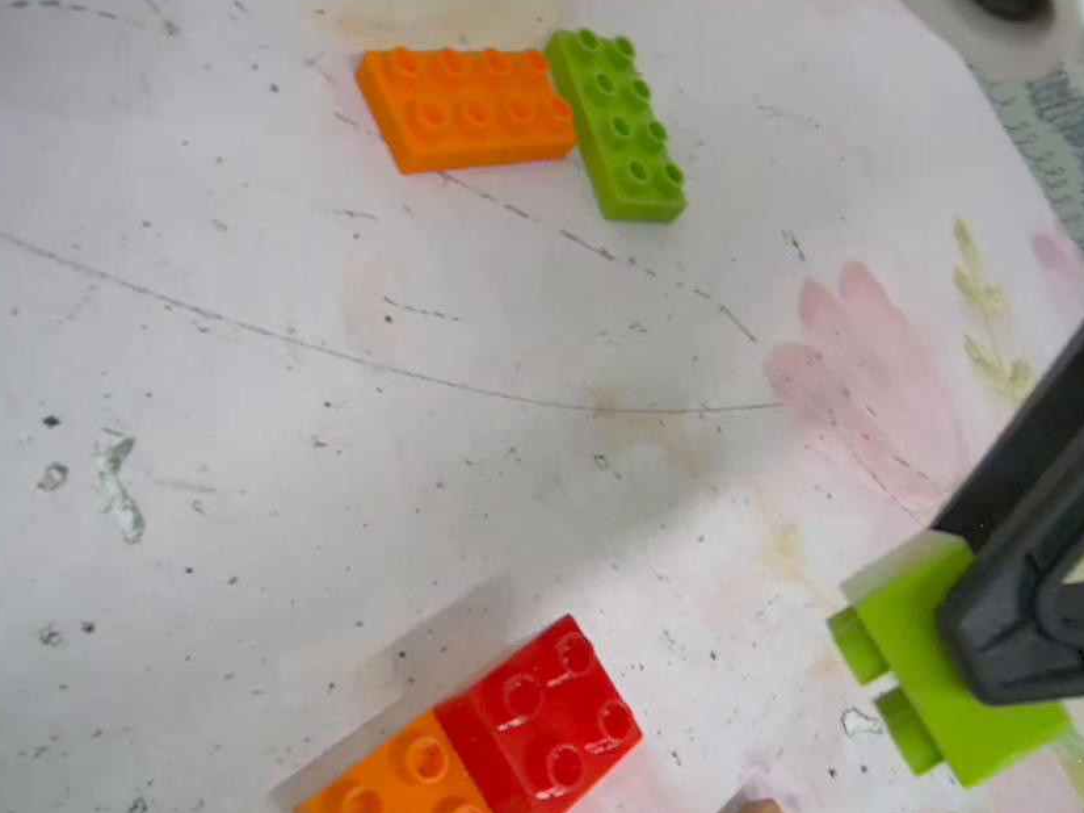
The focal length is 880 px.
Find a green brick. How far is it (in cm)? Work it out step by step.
Pixel: (641, 187)
Endpoints: (581, 29), (653, 221)
Size in the image = √((653 − 581)² + (221 − 29)²) = 205 px
True size ≈ 6.7 cm
Distance from the camera = focal length × true size / size in the image = 880 × 6.7 / 205 = 28.8 cm
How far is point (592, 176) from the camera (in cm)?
29.4
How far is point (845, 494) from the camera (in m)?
0.318
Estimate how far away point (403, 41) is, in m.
0.269
